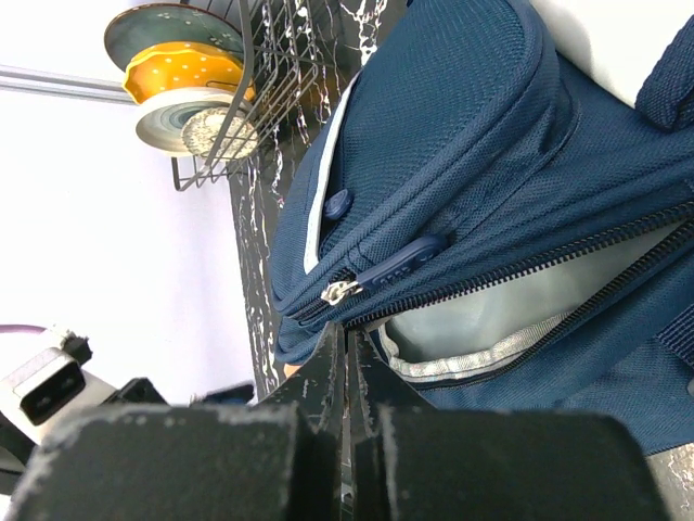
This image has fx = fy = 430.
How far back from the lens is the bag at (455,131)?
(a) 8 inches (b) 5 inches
(b) 5 inches
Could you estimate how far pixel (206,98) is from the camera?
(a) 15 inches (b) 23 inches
(b) 23 inches
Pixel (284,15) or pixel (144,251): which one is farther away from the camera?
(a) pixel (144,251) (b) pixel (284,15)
(a) pixel (144,251)
